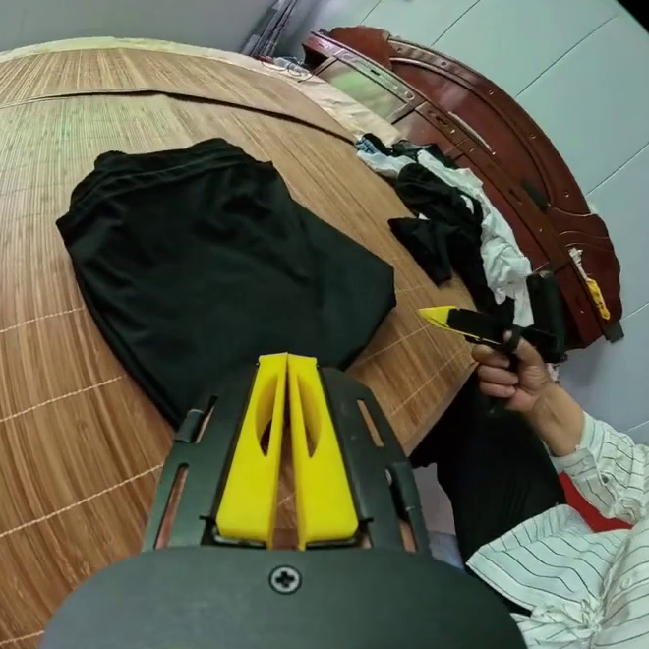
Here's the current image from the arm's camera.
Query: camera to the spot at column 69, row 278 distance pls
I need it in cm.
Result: 24.0 centimetres.
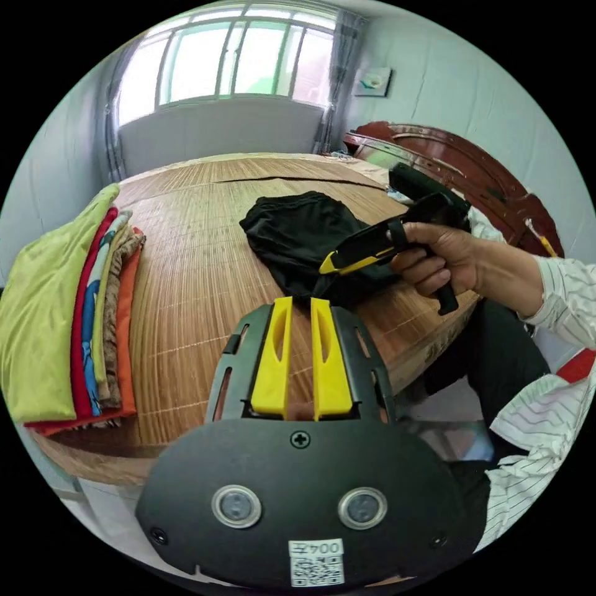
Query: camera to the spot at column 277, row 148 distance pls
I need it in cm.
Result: 242.2 centimetres.
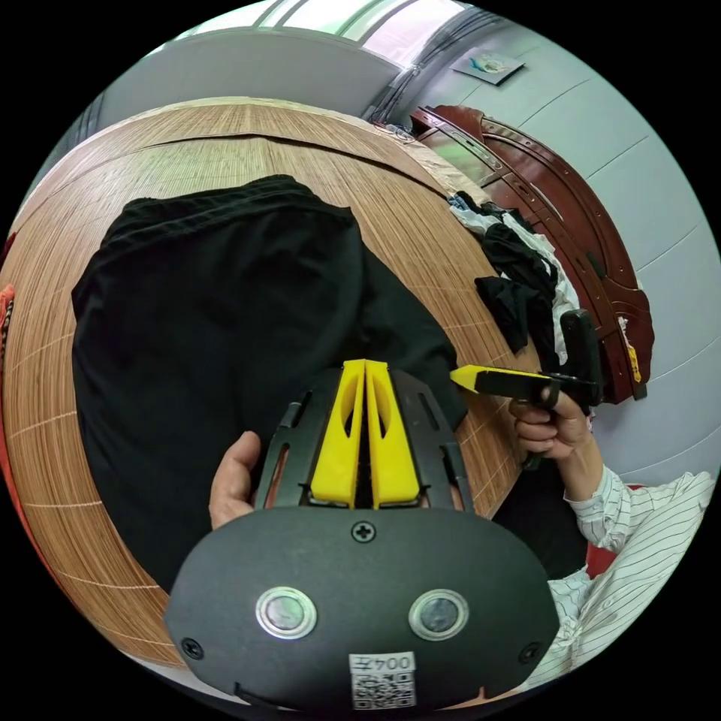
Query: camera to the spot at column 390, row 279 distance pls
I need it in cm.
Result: 33.0 centimetres.
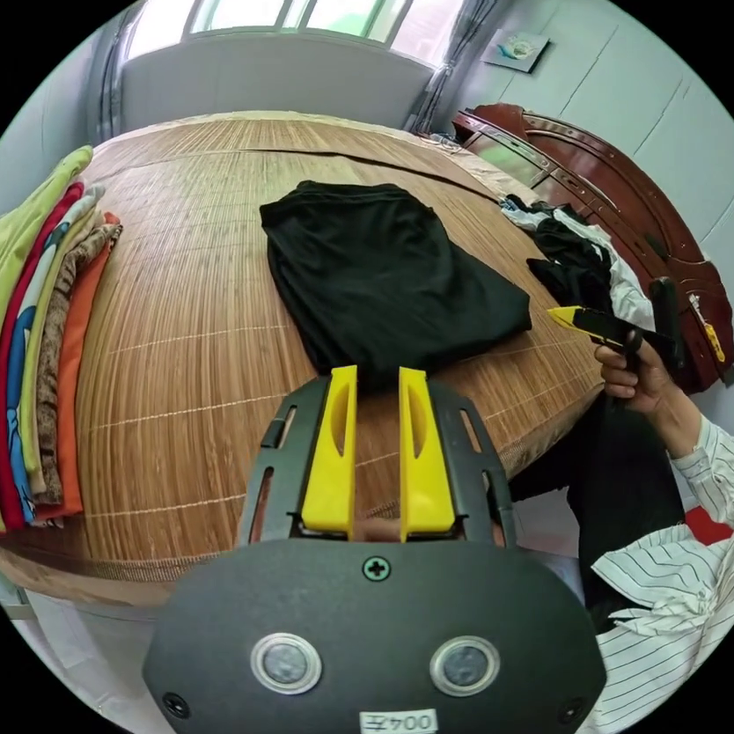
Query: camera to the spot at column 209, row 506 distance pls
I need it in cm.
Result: 18.9 centimetres.
